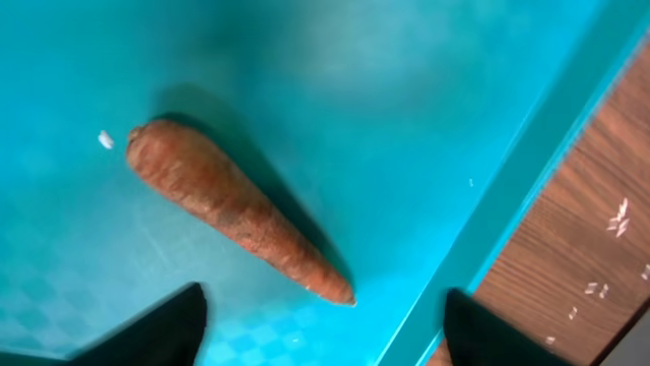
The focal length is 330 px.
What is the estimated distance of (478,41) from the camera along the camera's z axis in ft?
0.456

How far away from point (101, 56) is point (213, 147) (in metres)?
0.051

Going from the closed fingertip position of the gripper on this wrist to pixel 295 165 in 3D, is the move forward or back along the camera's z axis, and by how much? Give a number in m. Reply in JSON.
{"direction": "forward", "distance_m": 0.051}

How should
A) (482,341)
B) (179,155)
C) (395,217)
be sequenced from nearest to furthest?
(482,341) < (179,155) < (395,217)

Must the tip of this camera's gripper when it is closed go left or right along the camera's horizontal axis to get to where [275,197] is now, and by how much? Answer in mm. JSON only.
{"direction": "left", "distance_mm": 22}

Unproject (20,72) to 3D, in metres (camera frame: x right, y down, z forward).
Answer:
(-0.110, -0.040, 0.118)

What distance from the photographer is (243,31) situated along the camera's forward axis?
0.406 ft

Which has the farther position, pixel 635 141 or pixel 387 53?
pixel 635 141

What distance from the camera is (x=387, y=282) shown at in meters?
0.178

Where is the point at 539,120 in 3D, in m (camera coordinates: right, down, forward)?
(0.102, -0.031, 0.157)

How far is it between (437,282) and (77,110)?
18.5 cm

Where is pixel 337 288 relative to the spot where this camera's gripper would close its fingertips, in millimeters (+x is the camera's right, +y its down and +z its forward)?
(7, 19, 73)

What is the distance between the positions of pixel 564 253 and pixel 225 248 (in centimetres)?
19.2

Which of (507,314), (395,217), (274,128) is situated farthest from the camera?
(507,314)

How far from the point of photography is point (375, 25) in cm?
13.1

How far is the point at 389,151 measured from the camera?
0.151 m

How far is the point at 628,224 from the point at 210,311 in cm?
24.3

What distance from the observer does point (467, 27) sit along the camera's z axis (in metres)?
0.136

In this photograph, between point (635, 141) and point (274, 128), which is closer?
point (274, 128)

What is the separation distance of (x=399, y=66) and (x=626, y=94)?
12.1 cm

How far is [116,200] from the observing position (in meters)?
0.140

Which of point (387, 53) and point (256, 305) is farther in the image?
point (256, 305)

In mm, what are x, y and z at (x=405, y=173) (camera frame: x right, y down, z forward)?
(38, -5, 157)

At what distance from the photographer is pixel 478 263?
6.81 inches

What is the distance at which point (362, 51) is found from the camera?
133mm

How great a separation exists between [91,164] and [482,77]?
0.170 m

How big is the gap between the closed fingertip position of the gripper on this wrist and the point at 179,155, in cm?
7.1
